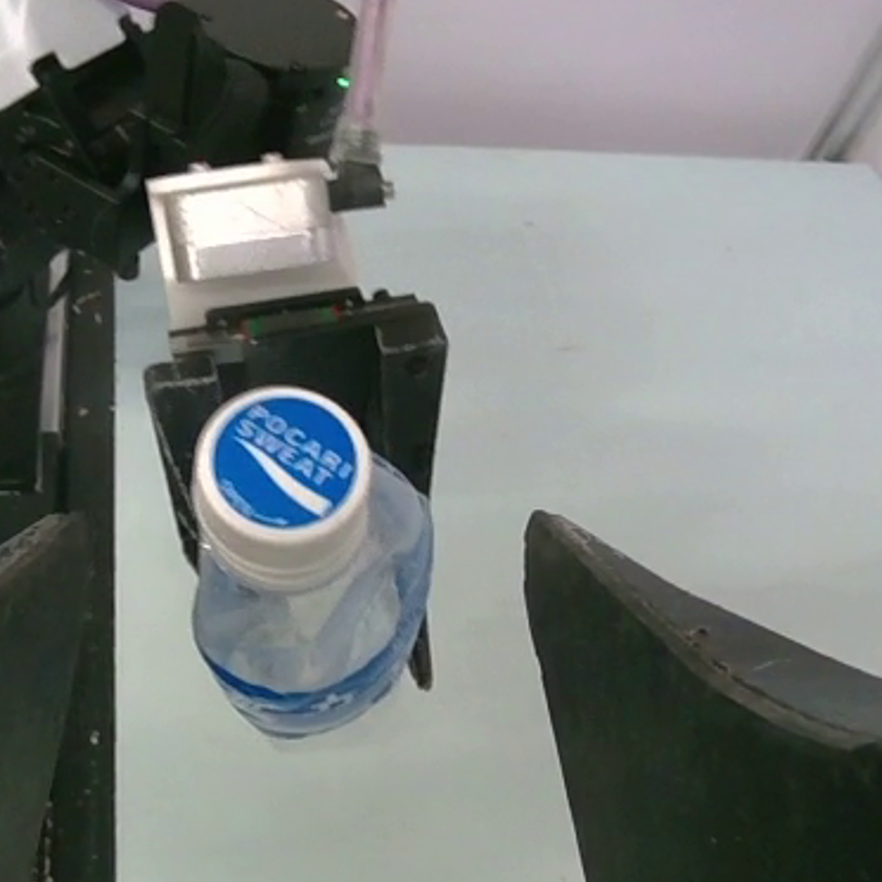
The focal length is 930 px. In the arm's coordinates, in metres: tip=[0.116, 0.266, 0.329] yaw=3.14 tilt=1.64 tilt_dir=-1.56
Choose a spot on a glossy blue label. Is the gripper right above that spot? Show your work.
Glossy blue label: at (288, 465)
Going straight down, the gripper lands at: (304, 529)
Error right in the image: about -0.004 m
Error up in the image: about 0.008 m
Image right, in the arm's axes = (cos(yaw), sin(yaw)) = (cos(3.14), sin(3.14)) = (-1.000, 0.002)
Image up, in the arm's axes = (-sin(yaw), cos(yaw)) = (-0.002, -1.000)
Move = error right * image right + error up * image up = -0.004 * (-1.000, 0.002) + 0.008 * (-0.002, -1.000) = (0.004, -0.008) m
Target = tip + move = (0.116, 0.266) + (0.004, -0.008) = (0.120, 0.258) m
Length of the move = sqrt(0.004^2 + (-0.008)^2) = 0.009 m
Lined up (within 0.02 m)? 0.009 < 0.02, so yes
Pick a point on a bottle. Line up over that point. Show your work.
Bottle: at (314, 584)
Going straight down, the gripper lands at: (304, 529)
Error right in the image: about 0.004 m
Error up in the image: about 0.000 m
Image right, in the arm's axes = (cos(yaw), sin(yaw)) = (cos(3.14), sin(3.14)) = (-1.000, 0.002)
Image up, in the arm's axes = (-sin(yaw), cos(yaw)) = (-0.002, -1.000)
Move = error right * image right + error up * image up = 0.004 * (-1.000, 0.002) + 0.000 * (-0.002, -1.000) = (-0.004, 0.000) m
Target = tip + move = (0.116, 0.266) + (-0.004, 0.000) = (0.112, 0.266) m
Length of the move = sqrt((-0.004)^2 + 0.000^2) = 0.004 m
Already lined up (within 0.02 m)? 0.004 < 0.02, so yes
